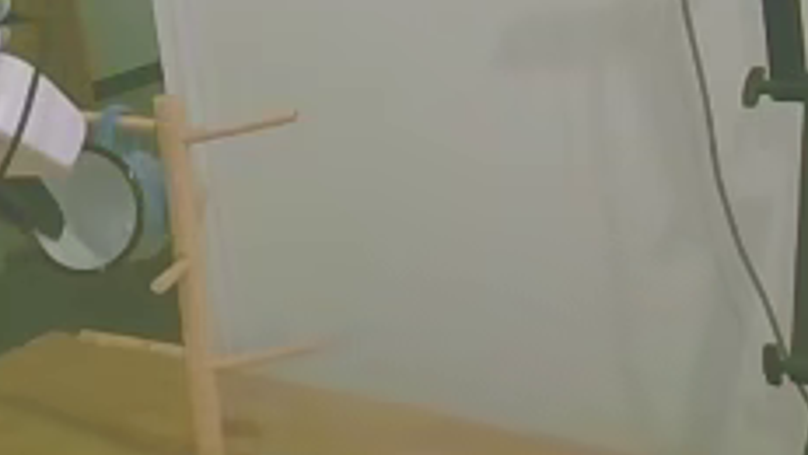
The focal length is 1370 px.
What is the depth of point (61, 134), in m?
0.81
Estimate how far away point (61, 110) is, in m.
0.81
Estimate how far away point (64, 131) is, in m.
0.81
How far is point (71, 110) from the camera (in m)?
0.82
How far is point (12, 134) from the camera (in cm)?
78.6
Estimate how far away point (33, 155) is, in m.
0.81
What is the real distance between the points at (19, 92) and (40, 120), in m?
0.02
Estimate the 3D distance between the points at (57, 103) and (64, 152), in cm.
2.9
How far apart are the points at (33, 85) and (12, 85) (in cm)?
1.4
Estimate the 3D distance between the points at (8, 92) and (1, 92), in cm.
0.4
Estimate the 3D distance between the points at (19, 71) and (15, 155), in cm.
5.7
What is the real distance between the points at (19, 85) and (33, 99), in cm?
1.2
